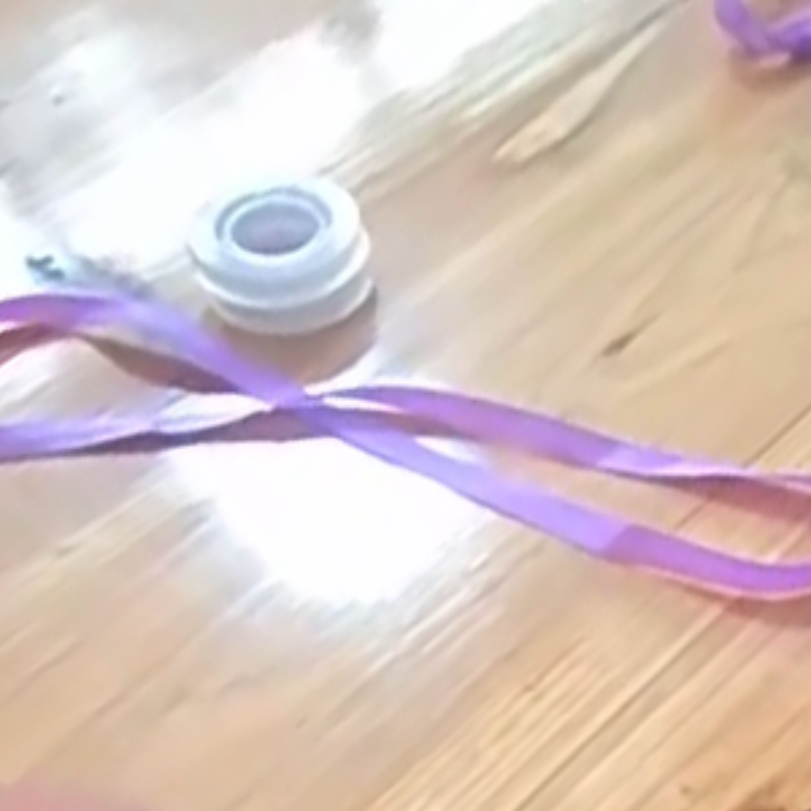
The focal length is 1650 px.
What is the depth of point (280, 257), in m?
0.458
